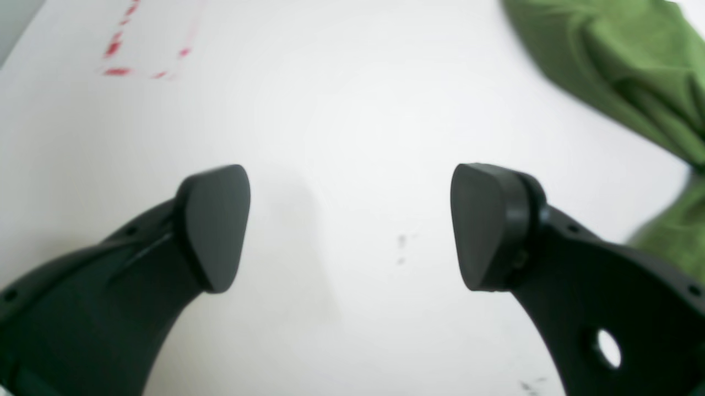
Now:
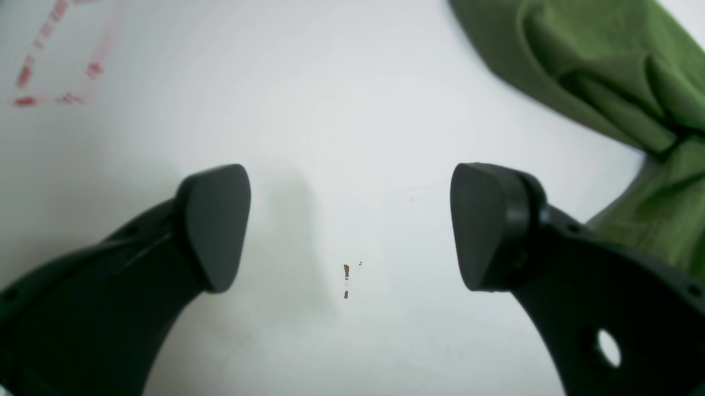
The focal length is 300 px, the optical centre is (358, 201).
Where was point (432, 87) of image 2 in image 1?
[484, 88]
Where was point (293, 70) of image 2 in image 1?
[355, 63]
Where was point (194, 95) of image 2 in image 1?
[265, 79]
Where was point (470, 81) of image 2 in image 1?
[521, 85]
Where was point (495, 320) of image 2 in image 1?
hidden
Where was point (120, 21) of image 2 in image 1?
[204, 12]
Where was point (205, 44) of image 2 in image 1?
[277, 36]
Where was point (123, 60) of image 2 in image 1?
[205, 45]
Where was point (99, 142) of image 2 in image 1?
[180, 111]
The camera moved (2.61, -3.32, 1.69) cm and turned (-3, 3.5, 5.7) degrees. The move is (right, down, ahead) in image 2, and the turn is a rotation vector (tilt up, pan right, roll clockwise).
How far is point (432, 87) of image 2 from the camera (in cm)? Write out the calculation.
Same point in image 1: (484, 88)
Lens distortion: small
Without the rotation = (484, 88) rotated by (3, -3.5, -5.7) degrees = (453, 61)
Parallax in y = 61 - 87 = -26 px
Pixels from centre = 61 - 201 = -140 px
Depth = (focal length · move down - pixels from centre · move ahead) / parallax = (300 · (-3.32) - (-140) · 1.69) / (-26) = (-996 - (-236.6)) / (-26) = -759.4 / (-26) = 29.2 cm
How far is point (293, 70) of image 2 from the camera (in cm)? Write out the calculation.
Same point in image 1: (355, 63)
Lens distortion: small
Without the rotation = (355, 63) rotated by (3, -3.5, -5.7) degrees = (321, 45)
Parallax in x = 321 - 293 = 28 px
Pixels from centre = 321 - 358 = -37 px
Depth = (focal length · move right - pixels from centre · move ahead) / parallax = (300 · 2.61 - (-37) · 1.69) / 28 = (783 - (-62.53)) / 28 = 845.53 / 28 = 30.2 cm
